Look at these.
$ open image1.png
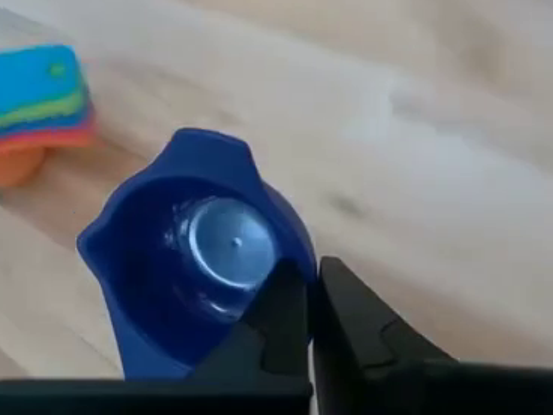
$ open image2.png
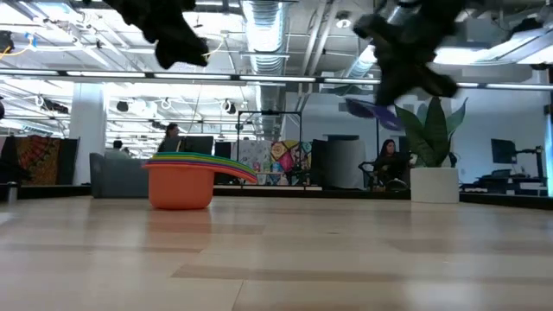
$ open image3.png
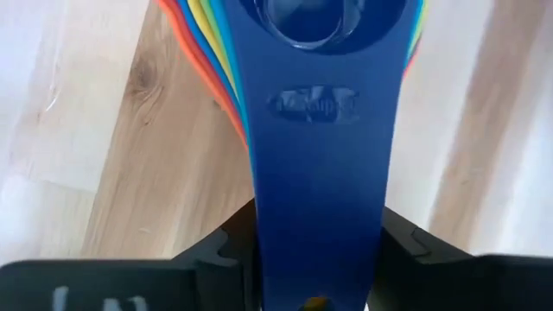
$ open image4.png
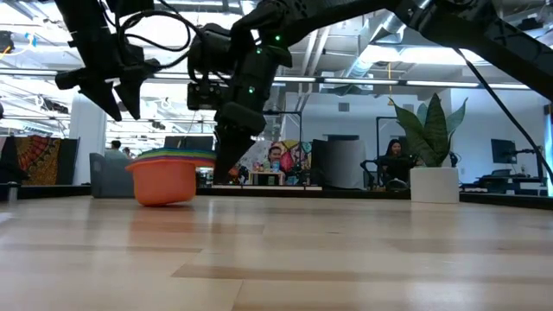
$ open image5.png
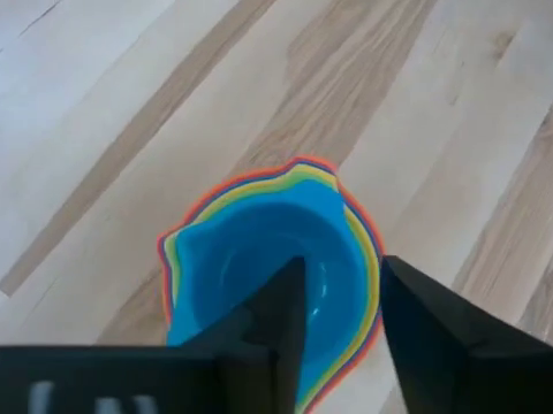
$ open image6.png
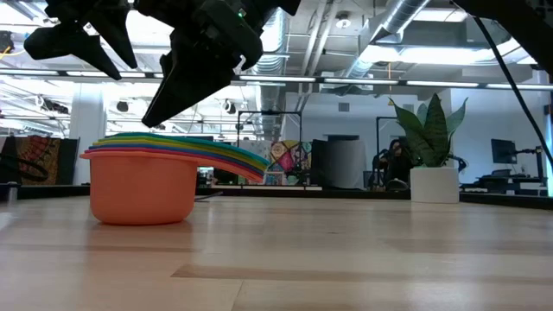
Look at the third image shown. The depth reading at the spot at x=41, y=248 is 13 centimetres.
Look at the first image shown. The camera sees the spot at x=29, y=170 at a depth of 32 centimetres.
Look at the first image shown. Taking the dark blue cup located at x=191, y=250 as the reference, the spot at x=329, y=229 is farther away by 11 centimetres.
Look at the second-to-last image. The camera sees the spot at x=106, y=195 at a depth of 19 centimetres.
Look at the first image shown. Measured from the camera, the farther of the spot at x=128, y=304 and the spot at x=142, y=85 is the spot at x=142, y=85.
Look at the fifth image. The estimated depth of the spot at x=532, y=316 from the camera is 19 centimetres.
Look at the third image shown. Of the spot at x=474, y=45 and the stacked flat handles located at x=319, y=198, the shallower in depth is the stacked flat handles located at x=319, y=198.
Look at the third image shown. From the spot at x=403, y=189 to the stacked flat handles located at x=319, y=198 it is 10 centimetres.
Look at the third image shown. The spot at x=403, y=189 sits 15 centimetres from the camera.
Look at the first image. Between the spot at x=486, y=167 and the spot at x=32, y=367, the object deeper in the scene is the spot at x=32, y=367.
